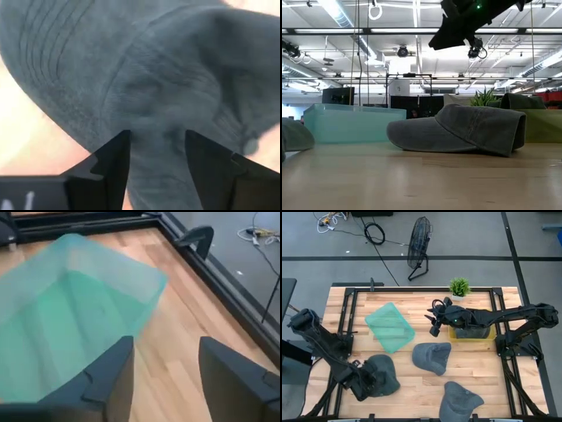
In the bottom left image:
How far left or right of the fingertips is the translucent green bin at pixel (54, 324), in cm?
Left by 14.2 cm.

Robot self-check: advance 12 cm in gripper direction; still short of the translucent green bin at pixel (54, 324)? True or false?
True.

